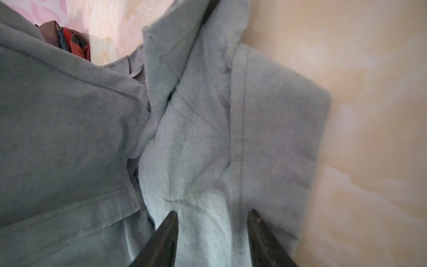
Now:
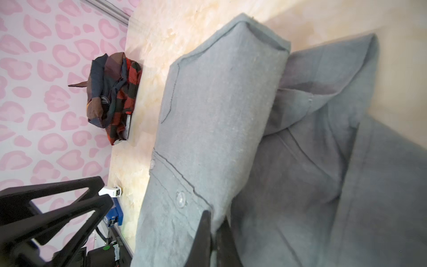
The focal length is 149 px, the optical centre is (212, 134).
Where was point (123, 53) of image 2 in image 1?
[55, 23]
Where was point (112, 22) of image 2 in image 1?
out of view
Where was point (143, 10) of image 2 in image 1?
out of view
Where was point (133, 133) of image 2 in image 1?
hidden
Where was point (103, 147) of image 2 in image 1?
hidden
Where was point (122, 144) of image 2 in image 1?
hidden
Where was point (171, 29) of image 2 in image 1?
out of view
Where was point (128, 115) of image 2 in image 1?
hidden
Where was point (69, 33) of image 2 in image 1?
out of view
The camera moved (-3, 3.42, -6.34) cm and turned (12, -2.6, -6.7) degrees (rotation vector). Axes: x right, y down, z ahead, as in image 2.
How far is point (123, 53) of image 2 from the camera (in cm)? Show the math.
Match in image 1: (55, 23)
Lens distortion: small, but non-square pixels can throw off triangulation
Depth ≈ 41.6 cm
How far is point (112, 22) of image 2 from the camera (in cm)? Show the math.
Match in image 1: out of view, so can't triangulate
Depth ≈ 64.2 cm
